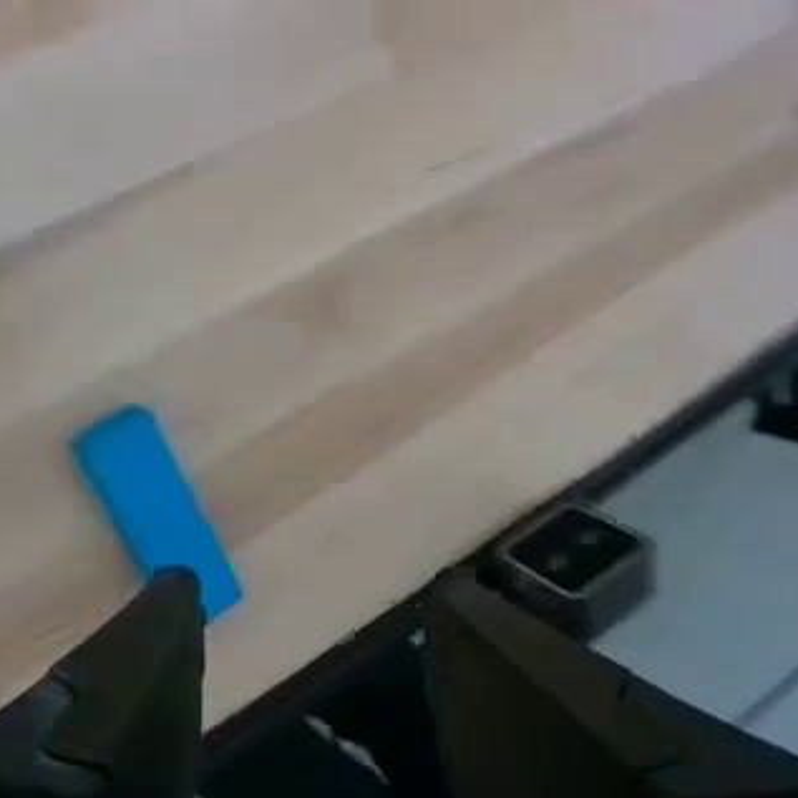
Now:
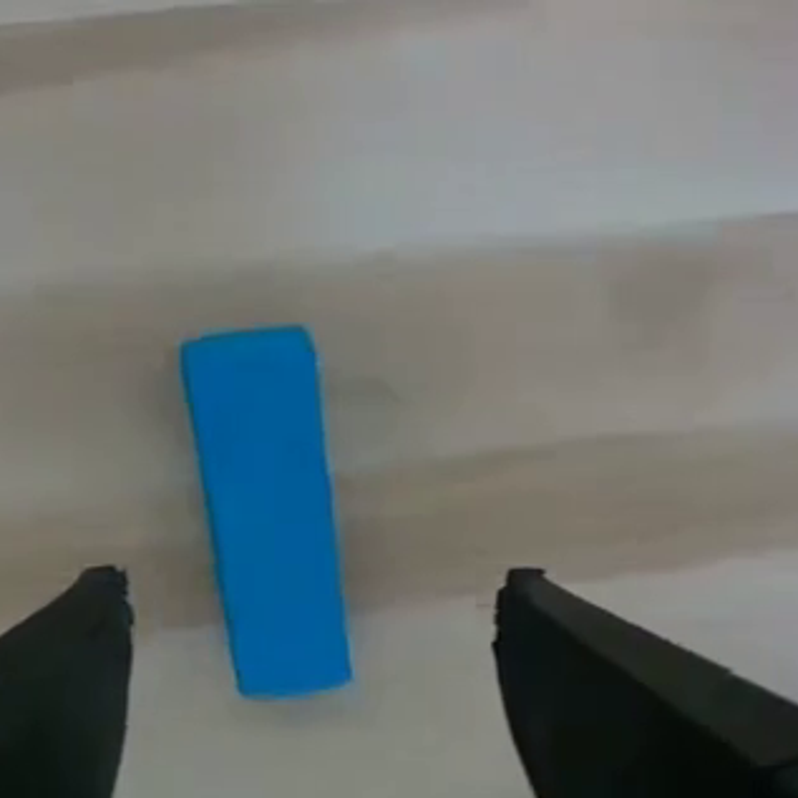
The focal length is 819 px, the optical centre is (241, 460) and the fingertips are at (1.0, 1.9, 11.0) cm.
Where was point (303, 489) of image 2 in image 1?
[177, 495]
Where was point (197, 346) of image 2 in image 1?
[85, 438]
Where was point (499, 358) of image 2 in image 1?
[253, 373]
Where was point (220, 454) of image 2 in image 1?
[122, 498]
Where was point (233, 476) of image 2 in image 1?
[134, 508]
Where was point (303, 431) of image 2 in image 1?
[165, 464]
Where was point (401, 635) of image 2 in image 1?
[260, 555]
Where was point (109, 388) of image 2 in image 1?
[31, 485]
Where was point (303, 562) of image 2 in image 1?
[193, 539]
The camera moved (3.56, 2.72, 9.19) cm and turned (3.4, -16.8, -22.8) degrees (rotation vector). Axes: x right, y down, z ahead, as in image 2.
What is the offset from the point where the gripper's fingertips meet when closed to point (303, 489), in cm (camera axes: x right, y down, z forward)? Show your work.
Match in image 1: (177, 495)
Lens distortion: small
With the camera's turn undone = (177, 495) rotated by (-3.4, 16.8, 22.8) degrees = (395, 564)
Shift in x = 395 − 303 = 92 px
Pixels from centre = 395 − 241 = 154 px
Depth = (focal length × move right − pixels from centre × move ahead) ÷ shift = (819 × 3.56 − 154 × 9.19) ÷ 92 = (2915.64 − 1415.26) ÷ 92 = 1500.38 ÷ 92 = 16.3 cm
Right of the camera = (x − centre x) × depth ÷ focal length = (303 − 241) × 16.3 ÷ 819 = 1.2 cm
Down from the camera = (y − centre y) × depth ÷ focal length = (489 − 460) × 16.3 ÷ 819 = 0.6 cm
Offset = (right, down, depth) − fingertips = (1.2, 0.6, 16.3) − (1.0, 1.9, 11.0) = (0.2, -1.3, 5.3) cm
Between the fingers? no
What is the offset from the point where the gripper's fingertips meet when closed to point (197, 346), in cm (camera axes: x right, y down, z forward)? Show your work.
Match in image 1: (85, 438)
Lens distortion: small
With the camera's turn undone = (85, 438) rotated by (-3.4, 16.8, 22.8) degrees = (332, 475)
Shift in x = 332 − 197 = 135 px
Pixels from centre = 332 − 241 = 91 px
Depth = (focal length × move right − pixels from centre × move ahead) ÷ shift = (819 × 3.56 − 91 × 9.19) ÷ 135 = (2915.64 − 836.29) ÷ 135 = 2079.35 ÷ 135 = 15.4 cm
Right of the camera = (x − centre x) × depth ÷ focal length = (197 − 241) × 15.4 ÷ 819 = -0.8 cm
Down from the camera = (y − centre y) × depth ÷ focal length = (346 − 460) × 15.4 ÷ 819 = -2.1 cm
Offset = (right, down, depth) − fingertips = (-0.8, -2.1, 15.4) − (1.0, 1.9, 11.0) = (-1.8, -4.0, 4.4) cm
Between the fingers? no
